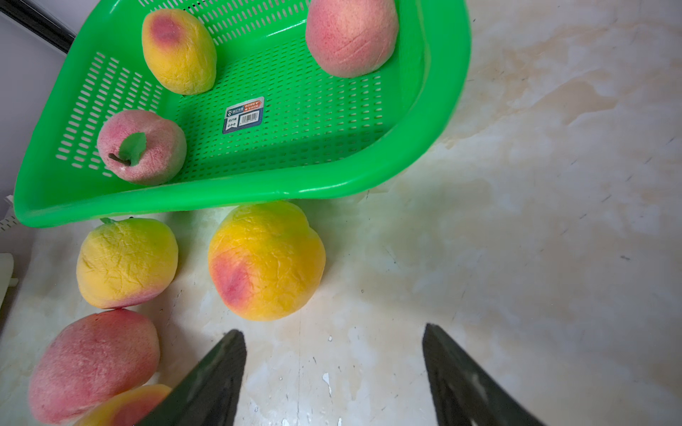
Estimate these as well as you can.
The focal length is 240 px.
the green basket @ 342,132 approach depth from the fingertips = 16.8 centimeters.
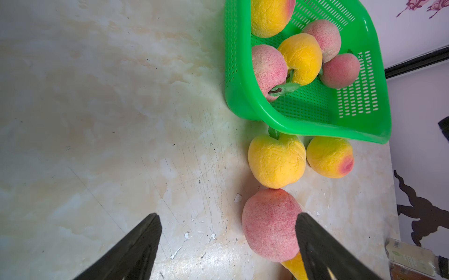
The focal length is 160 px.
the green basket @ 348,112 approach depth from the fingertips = 28.4 centimeters.
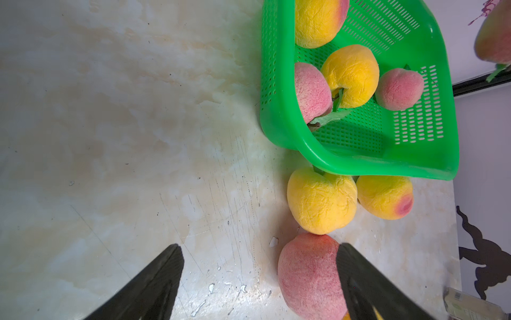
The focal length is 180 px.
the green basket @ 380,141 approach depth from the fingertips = 26.7 centimeters.
